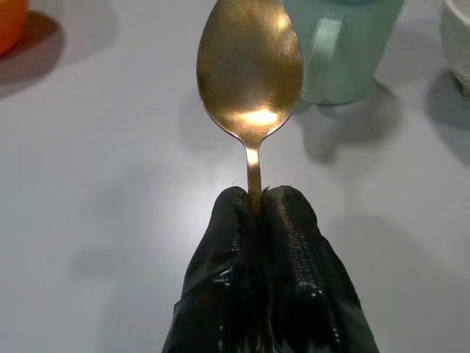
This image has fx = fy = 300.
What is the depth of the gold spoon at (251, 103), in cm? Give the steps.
Real size ~ 3.6 cm
Opposite edges: (203, 103), (294, 103)
Size in the image = 294 - 203 = 91 px
Depth = focal length * real size / size in the image = 300 * 3.6 / 91 = 11.9 cm
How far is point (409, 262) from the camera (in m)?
0.146
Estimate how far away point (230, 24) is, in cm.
11.6
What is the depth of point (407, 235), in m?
0.154
